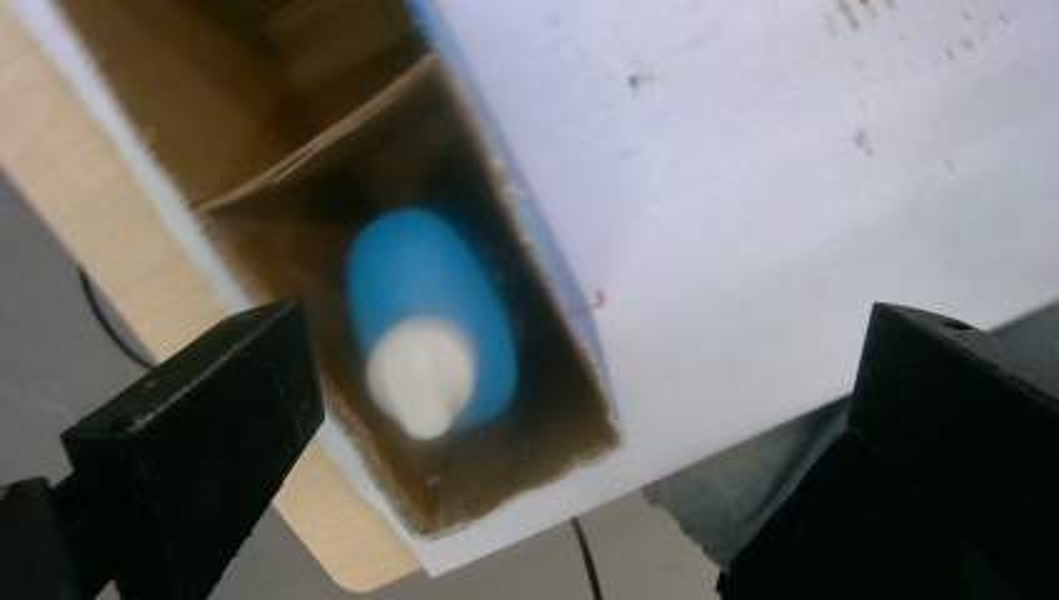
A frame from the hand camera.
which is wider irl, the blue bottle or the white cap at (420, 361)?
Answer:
The blue bottle.
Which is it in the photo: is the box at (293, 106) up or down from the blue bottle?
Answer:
Up.
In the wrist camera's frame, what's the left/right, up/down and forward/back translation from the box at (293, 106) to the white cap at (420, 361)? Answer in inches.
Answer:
Right: 4.0 in, then down: 5.0 in, then back: 5.7 in.
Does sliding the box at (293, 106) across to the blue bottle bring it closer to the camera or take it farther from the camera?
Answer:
Closer.
